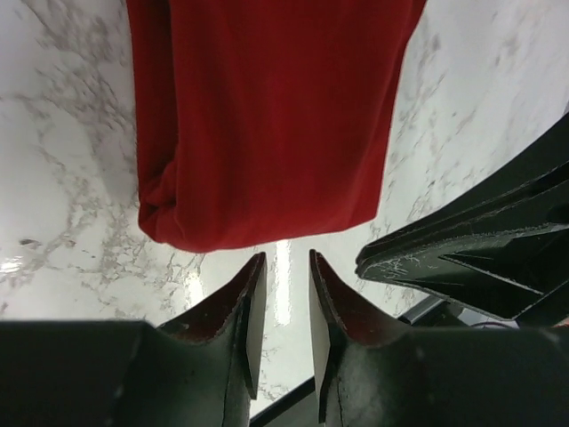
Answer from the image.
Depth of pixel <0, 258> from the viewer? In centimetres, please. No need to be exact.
18 centimetres from the camera.
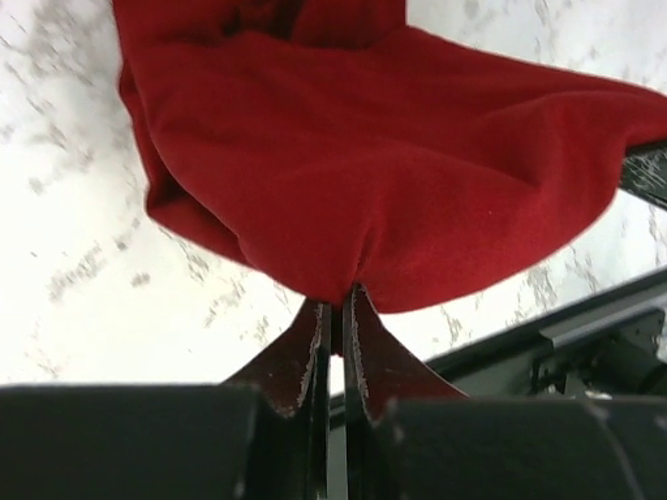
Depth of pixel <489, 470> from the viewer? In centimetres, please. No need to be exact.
3 centimetres from the camera.
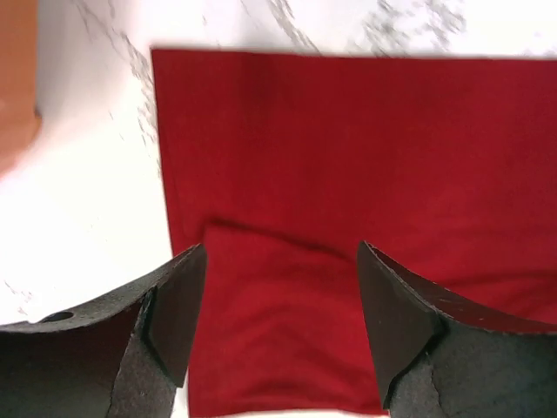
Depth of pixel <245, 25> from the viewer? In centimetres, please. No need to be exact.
20 centimetres from the camera.
